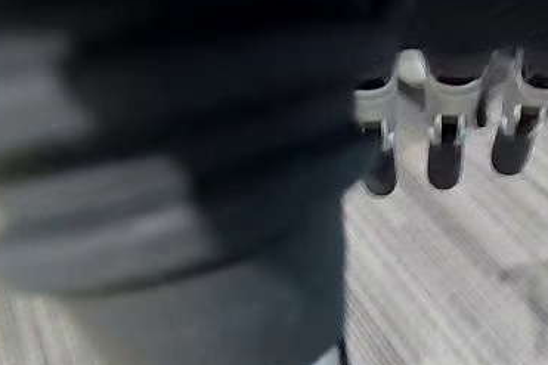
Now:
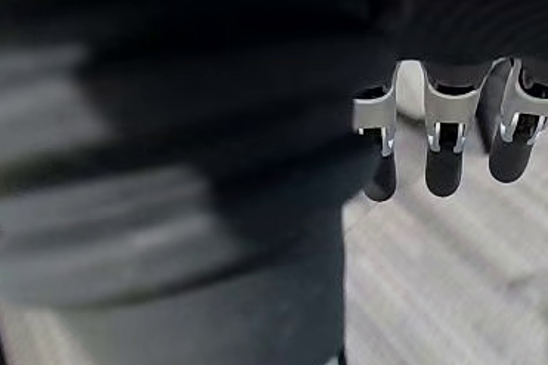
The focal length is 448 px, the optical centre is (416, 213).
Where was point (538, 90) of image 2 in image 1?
on the gripper
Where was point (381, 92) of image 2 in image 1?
on the gripper
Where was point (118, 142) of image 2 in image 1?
on the gripper
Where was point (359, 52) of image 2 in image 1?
on the gripper
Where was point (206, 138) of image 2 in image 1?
on the gripper
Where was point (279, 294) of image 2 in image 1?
on the gripper
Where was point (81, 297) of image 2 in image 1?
on the gripper
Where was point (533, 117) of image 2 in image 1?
on the gripper
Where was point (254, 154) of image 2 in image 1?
on the gripper
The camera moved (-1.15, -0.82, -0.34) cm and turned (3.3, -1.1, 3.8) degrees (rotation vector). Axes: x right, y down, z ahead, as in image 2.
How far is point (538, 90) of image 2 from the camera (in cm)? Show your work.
Match in image 1: it moves with the camera, so can't triangulate
Estimated depth: about 12.3 cm
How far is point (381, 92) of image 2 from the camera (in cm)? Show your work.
Match in image 1: it moves with the camera, so can't triangulate
Estimated depth: about 11.2 cm
